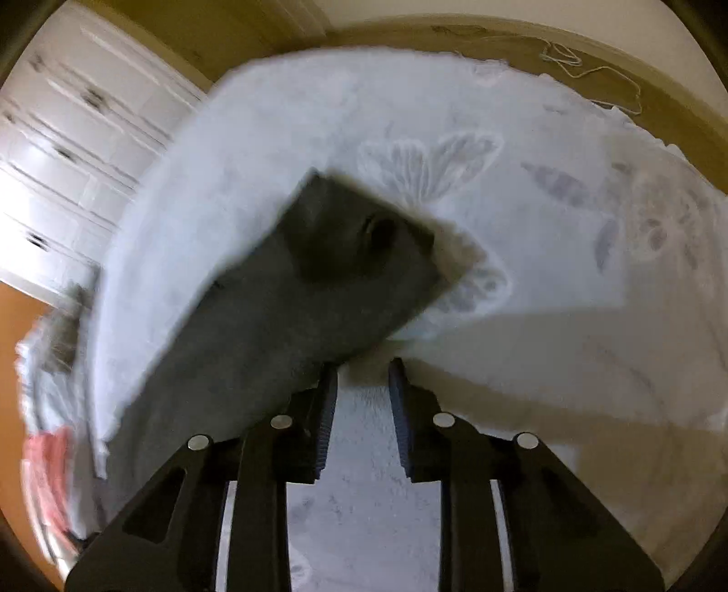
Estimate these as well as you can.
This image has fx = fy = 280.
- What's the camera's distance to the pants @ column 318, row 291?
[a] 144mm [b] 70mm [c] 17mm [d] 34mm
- a
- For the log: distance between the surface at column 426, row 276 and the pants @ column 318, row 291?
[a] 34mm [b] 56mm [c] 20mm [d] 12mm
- b
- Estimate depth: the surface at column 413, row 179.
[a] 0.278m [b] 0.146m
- b
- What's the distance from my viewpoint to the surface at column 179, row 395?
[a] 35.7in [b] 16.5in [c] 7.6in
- c
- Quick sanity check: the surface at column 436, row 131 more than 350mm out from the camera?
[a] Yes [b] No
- b
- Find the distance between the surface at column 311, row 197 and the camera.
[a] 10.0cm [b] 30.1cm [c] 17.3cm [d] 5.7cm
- c
